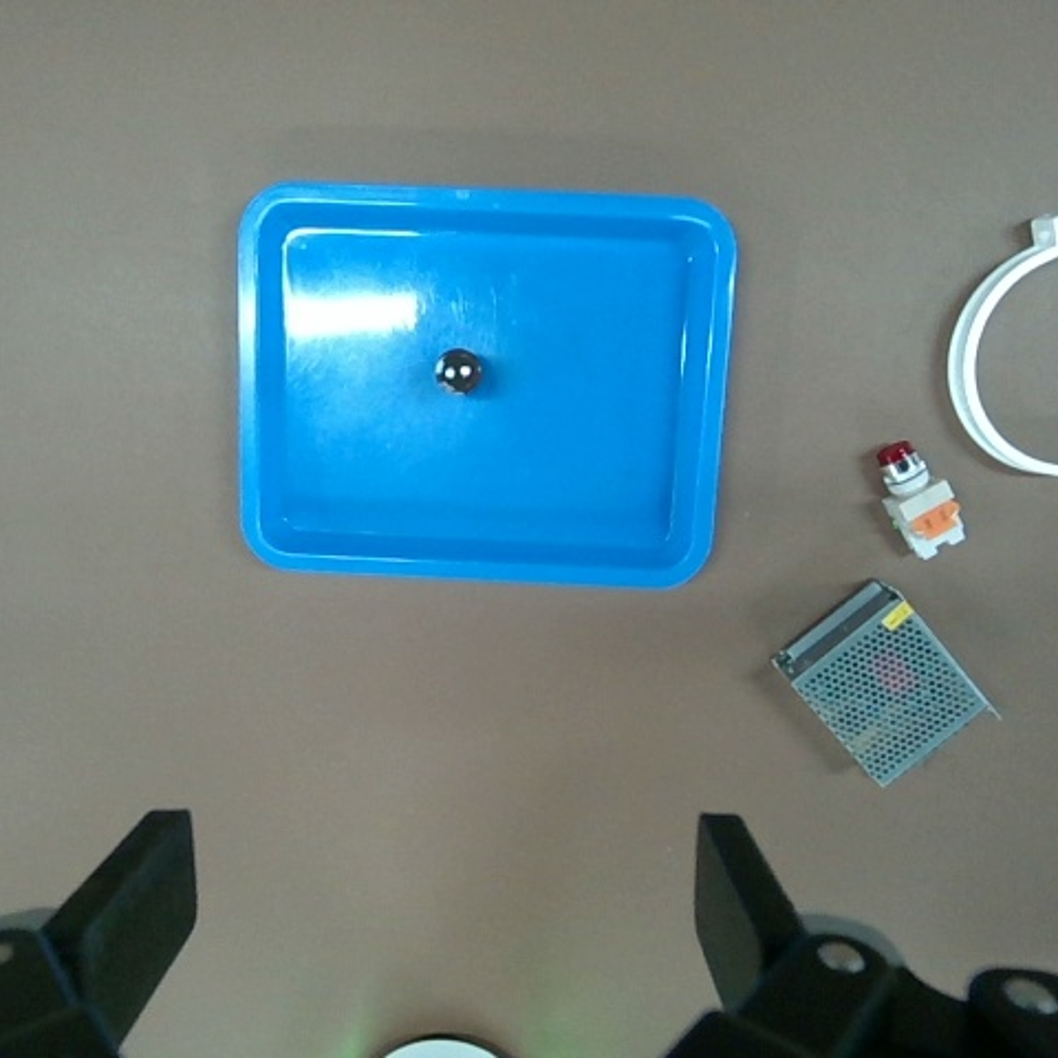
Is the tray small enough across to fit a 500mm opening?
yes
